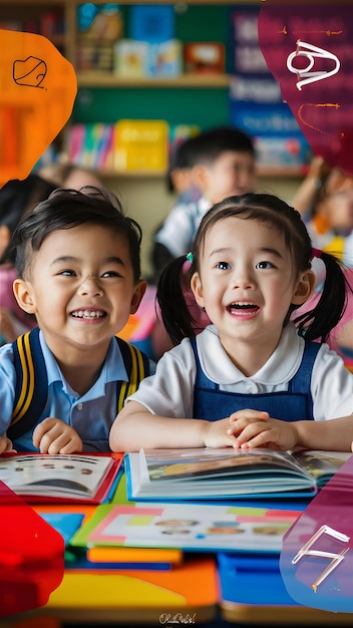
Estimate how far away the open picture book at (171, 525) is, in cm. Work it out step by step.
Opposite edges: (84, 525), (288, 529)
Actual size ~ 19.2 cm
Apparent size = sqrt((288 - 84)**2 + (529 - 525)**2) = 204 px
Focal length ~ 1330 px
Distance = focal length * actual size / apparent size = 1330 * 19.2 / 204 = 125.2 cm
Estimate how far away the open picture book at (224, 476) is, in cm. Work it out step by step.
Opposite edges: (125, 466), (347, 460)
Actual size ~ 22.9 cm
Apparent size = sqrt((347 - 125)**2 + (466 - 460)**2) = 222 px
Distance = focal length * actual size / apparent size = 1330 * 22.9 / 222 = 137.2 cm
